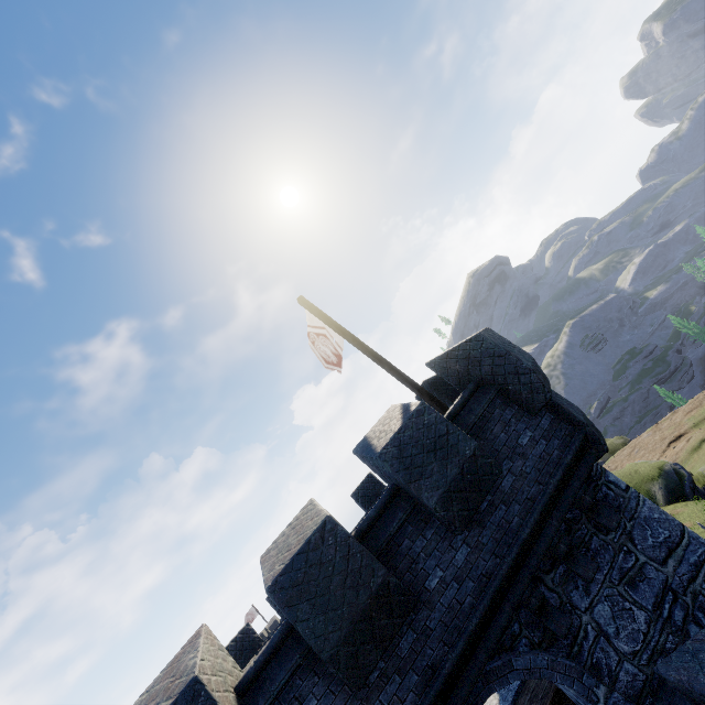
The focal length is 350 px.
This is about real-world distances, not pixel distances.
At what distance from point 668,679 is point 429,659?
114 inches

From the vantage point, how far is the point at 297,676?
5.03 metres

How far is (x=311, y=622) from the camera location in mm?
4891

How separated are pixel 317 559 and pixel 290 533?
1010 mm

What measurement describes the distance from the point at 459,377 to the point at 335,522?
3.78 metres

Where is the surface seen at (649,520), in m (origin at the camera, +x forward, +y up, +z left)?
(6.46, -3.08, -5.44)

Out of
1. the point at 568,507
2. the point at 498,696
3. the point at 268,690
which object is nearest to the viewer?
the point at 268,690

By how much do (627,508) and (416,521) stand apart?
406cm

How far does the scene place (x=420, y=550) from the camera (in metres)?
5.77

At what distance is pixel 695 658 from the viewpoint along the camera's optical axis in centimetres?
431

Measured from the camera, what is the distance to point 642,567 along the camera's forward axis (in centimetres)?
612

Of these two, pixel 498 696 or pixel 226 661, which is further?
pixel 498 696

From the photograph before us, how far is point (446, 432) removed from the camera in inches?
242

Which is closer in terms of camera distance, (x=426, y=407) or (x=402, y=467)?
(x=402, y=467)

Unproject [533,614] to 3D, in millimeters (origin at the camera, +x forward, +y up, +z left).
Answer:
(5715, -4241, -2938)

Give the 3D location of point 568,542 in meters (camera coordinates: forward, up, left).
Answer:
(5.96, -3.21, -3.66)

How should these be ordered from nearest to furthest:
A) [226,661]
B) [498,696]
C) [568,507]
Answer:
[226,661]
[568,507]
[498,696]

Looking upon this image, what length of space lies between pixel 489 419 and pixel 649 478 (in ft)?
134

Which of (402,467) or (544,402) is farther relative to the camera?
(544,402)

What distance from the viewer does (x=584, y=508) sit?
6367 mm

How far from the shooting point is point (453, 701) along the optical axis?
4996mm

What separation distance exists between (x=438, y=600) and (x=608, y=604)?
2976mm

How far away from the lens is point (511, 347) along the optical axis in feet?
24.3
